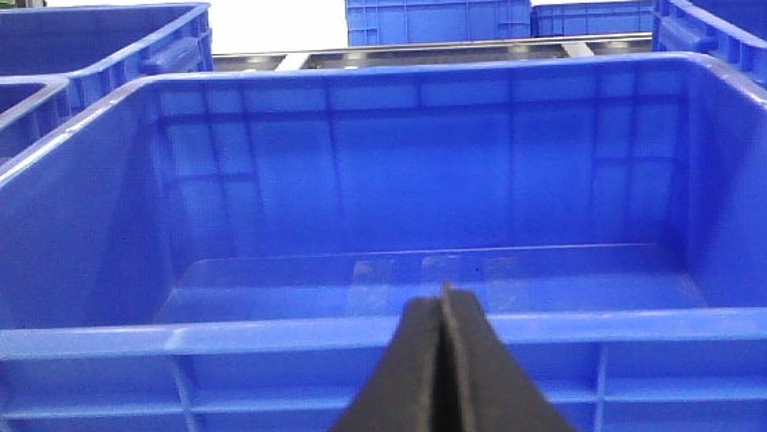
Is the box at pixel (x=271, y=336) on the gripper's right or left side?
Aligning the TCP with the box at pixel (x=271, y=336) requires a shift to the left.
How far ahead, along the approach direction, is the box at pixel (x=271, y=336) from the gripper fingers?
In the gripper's forward direction, the gap from the tips to the box at pixel (x=271, y=336) measures 3.3 in.
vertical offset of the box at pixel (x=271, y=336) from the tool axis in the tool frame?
The TCP, moving up or down in the gripper's own frame to center on the box at pixel (x=271, y=336), needs to go 2.3 in down.
